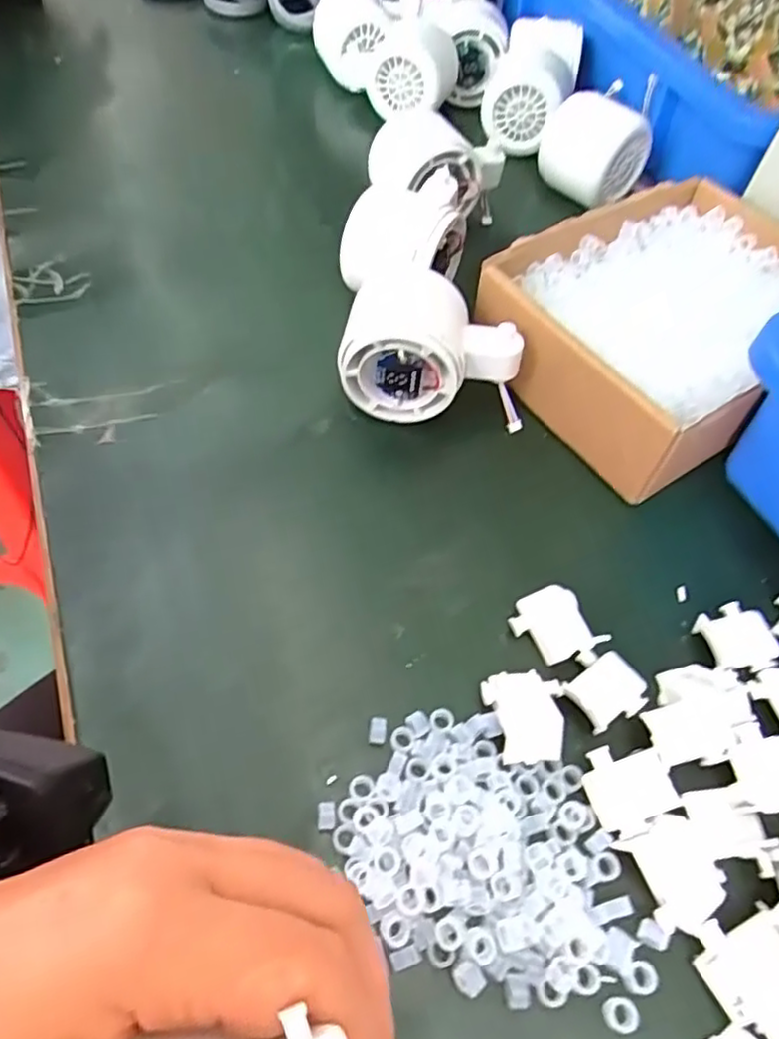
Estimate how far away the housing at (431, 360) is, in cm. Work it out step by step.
Opposite edges: (337, 350), (523, 350)
Real span ≈ 9.1 cm
Apparent span = 523 - 337 = 186 px
Focal length ≈ 660 px
Depth = focal length * real span / apparent span = 660 * 9.1 / 186 = 32.3 cm
